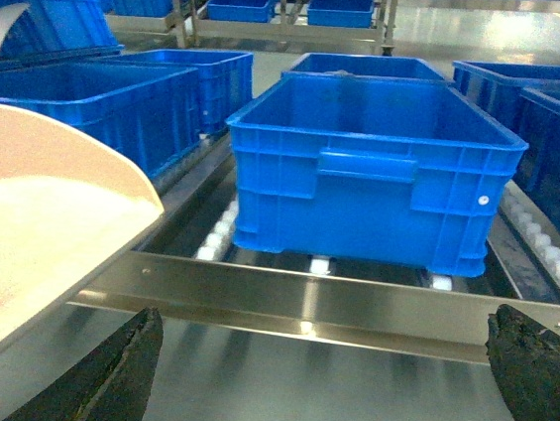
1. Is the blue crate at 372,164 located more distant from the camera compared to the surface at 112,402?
Yep.
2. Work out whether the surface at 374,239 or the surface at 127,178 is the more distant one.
The surface at 374,239 is deeper.
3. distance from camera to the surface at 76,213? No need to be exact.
Roughly 275 millimetres.
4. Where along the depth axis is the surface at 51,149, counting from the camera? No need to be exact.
That's 285 millimetres.
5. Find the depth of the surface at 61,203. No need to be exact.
Around 282 millimetres.
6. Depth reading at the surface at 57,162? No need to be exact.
About 288 millimetres.
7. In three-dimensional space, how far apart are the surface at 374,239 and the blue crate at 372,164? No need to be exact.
I get 104 millimetres.
